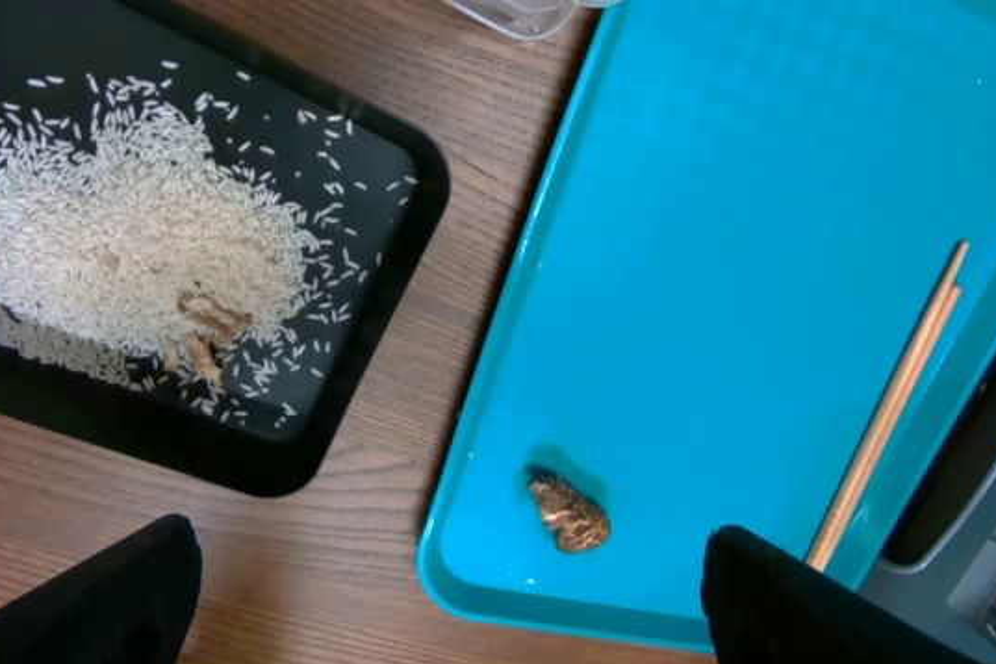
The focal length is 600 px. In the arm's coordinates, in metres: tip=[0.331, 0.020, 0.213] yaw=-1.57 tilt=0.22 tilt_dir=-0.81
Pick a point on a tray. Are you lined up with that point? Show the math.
Tray: pixel (800, 140)
Where the gripper would land: (382, 275)
Offset right in the picture ≈ 0.217 m
Offset up in the picture ≈ 0.066 m
Picture right, in the arm's axes = (cos(yaw), sin(yaw)) = (cos(-1.57), sin(-1.57)) = (0.001, -1.000)
Picture up, in the arm's axes = (-sin(yaw), cos(yaw)) = (1.000, 0.001)
Move = offset right × picture right + offset up × picture up = 0.217 × (0.001, -1.000) + 0.066 × (1.000, 0.001) = (0.066, -0.217) m
Target = tip + move = (0.331, 0.020) + (0.066, -0.217) = (0.397, -0.197) m
Distance to move = √(0.066² + (-0.217)²) = 0.227 m
Lined up (within 0.02 m)? 0.227 ≥ 0.02, so no
